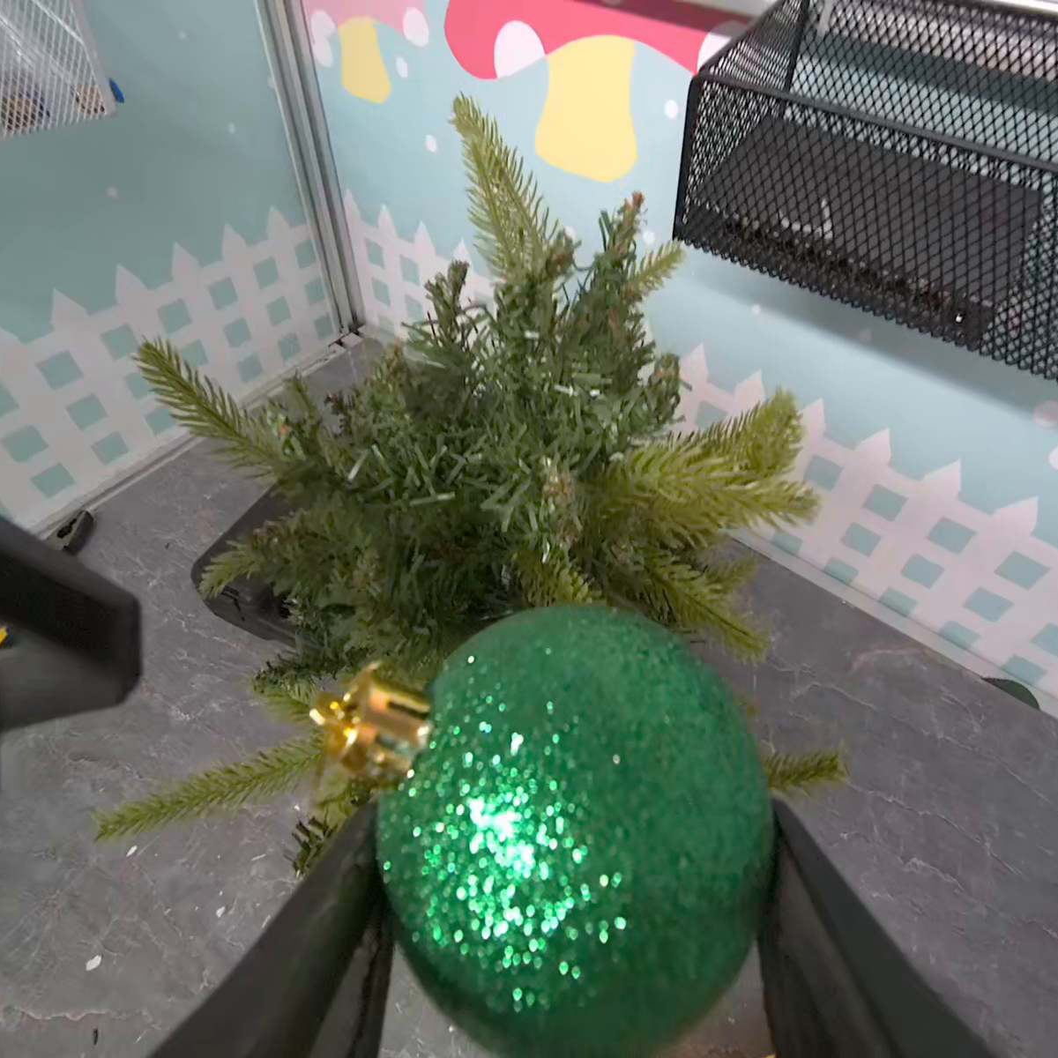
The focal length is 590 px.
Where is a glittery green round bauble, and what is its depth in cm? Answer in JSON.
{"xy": [577, 821], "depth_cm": 6.9}
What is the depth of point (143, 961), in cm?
37.5
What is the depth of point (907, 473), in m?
0.533
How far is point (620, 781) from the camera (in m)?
0.071
